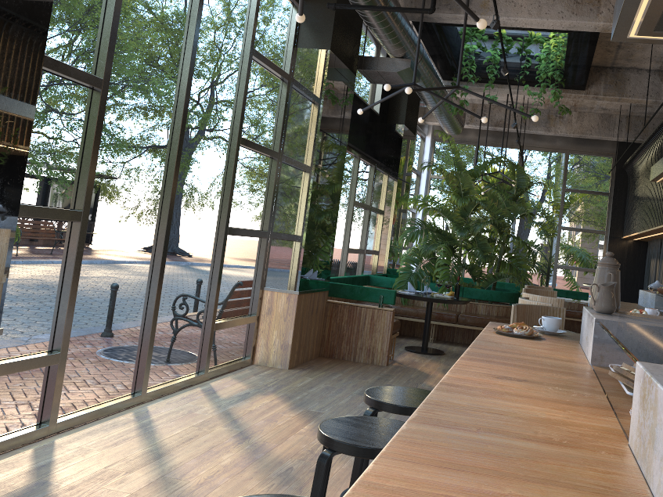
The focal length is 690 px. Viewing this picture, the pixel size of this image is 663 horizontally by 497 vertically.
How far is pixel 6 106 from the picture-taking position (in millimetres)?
3204

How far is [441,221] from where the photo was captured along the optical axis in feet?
49.1

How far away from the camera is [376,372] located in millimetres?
7477

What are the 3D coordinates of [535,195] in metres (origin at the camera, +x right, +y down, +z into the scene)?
(4.04, -1.04, 13.40)

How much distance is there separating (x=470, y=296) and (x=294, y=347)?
4044 millimetres

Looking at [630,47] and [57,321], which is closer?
[57,321]

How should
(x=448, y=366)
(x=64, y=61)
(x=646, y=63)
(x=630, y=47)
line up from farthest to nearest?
1. (x=646, y=63)
2. (x=630, y=47)
3. (x=448, y=366)
4. (x=64, y=61)

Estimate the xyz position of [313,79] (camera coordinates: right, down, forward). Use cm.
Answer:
(-19, -175, 715)

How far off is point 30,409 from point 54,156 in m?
1.47

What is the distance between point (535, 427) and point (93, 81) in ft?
12.3

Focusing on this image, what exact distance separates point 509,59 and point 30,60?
8181 mm

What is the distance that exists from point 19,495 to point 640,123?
12.6 m

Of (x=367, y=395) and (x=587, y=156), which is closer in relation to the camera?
(x=367, y=395)

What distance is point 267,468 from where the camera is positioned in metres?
4.18

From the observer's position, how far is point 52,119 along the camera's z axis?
13.5 feet

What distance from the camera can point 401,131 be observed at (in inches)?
431

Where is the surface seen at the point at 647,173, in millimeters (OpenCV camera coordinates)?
(5258, -1235, 11004)

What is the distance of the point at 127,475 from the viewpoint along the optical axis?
3.90 m

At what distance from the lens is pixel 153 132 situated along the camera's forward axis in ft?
16.8

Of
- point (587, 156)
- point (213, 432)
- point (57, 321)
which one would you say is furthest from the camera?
point (587, 156)

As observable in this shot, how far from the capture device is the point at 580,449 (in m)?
1.18

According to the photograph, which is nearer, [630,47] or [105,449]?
[105,449]

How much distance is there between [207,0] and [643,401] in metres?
5.16
